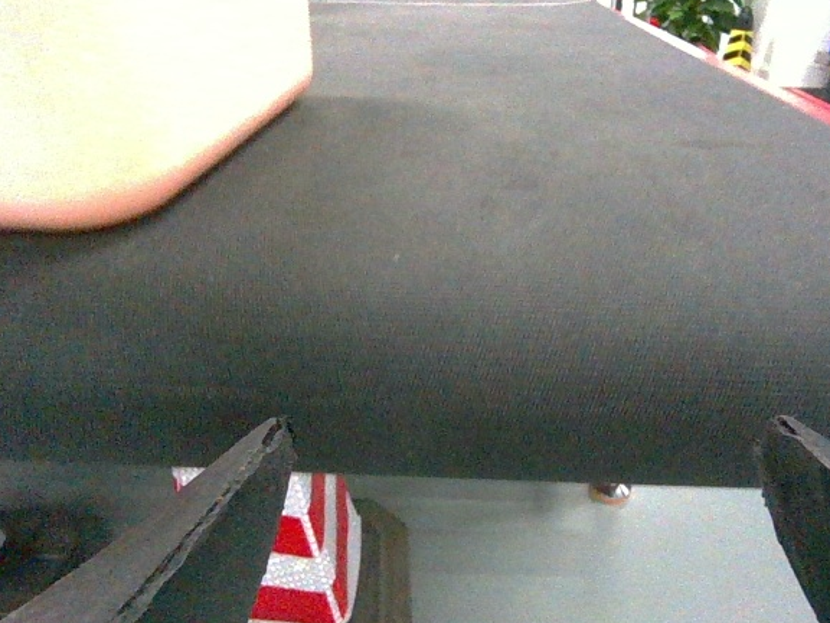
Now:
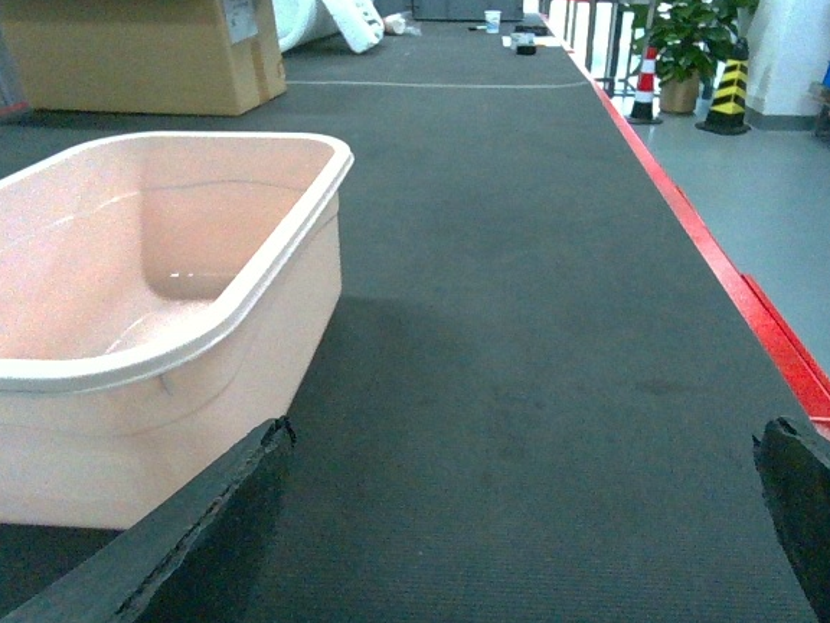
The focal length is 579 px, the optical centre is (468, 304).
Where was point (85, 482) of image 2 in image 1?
out of view
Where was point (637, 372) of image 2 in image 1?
[676, 137]
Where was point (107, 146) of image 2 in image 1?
out of view
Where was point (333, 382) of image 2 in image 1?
[293, 143]
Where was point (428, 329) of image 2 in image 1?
[415, 115]
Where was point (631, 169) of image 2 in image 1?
[647, 39]
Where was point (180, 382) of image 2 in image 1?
out of view
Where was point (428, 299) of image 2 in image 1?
[417, 99]
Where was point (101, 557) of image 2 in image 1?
on the gripper
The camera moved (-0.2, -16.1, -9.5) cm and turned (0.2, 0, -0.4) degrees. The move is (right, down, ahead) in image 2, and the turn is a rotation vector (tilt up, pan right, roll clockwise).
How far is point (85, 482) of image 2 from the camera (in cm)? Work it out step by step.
Match in image 1: out of view, so can't triangulate
Depth ≈ 28.9 cm
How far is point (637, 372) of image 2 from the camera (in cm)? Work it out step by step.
Match in image 1: (676, 137)
Lens distortion: small
With the camera's turn undone = (676, 137) rotated by (-0.2, 0, 0.4) degrees = (677, 141)
Parallax in y = 141 − 372 = -231 px
Pixels from centre = 141 − 304 = -163 px
Depth = (focal length × move down − pixels from centre × move ahead) / parallax = (579 × (-16.1) − (-163) × (-9.5)) / (-231) = (-9321.9 − 1548.5) / (-231) = -10870.4 / (-231) = 47.1 cm
